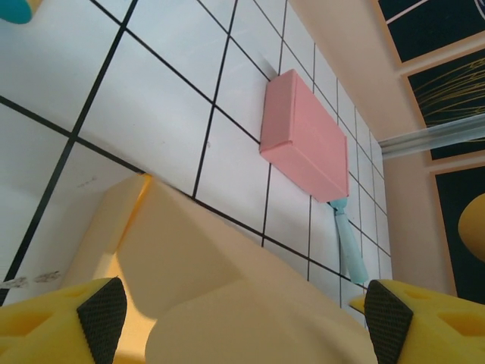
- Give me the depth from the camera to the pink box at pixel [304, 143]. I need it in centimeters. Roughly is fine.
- 33 cm
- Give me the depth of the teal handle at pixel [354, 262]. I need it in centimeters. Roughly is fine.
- 44 cm
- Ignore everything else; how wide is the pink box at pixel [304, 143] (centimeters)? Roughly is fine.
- 17 cm
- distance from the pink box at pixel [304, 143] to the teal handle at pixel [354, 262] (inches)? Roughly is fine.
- 8 in
